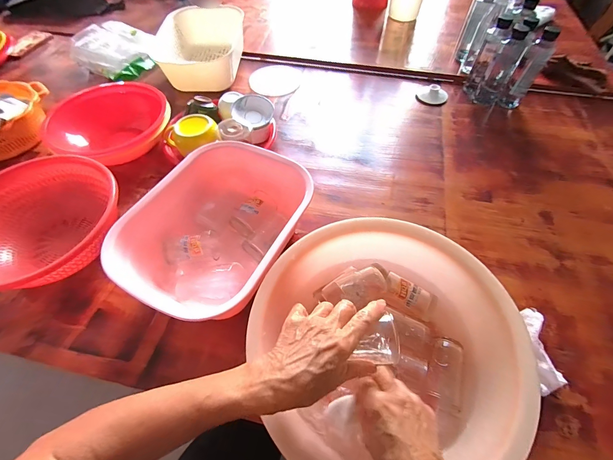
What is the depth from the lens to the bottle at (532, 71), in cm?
73.4
